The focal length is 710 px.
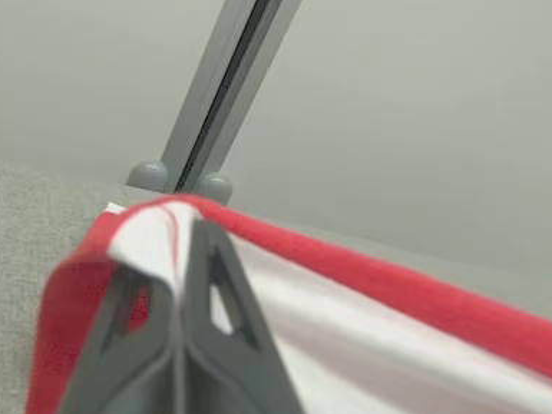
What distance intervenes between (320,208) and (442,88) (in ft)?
0.621

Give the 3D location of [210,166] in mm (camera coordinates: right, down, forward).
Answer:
(-71, -43, 758)

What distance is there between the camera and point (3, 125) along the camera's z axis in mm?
662

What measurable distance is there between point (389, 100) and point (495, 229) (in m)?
0.263

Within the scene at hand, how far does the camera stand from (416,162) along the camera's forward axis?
0.838m

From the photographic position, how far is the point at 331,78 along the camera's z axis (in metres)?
0.746

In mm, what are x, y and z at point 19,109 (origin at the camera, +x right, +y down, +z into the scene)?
(-245, -93, 656)

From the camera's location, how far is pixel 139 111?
697 millimetres

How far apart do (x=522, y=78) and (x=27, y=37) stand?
53.3cm

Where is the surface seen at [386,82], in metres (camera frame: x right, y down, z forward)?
(0.116, -0.132, 0.767)

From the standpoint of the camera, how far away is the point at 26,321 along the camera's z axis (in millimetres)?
269

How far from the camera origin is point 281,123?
2.496ft

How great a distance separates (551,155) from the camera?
0.893 meters

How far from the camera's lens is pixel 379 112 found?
0.786 metres

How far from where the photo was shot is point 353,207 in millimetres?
851
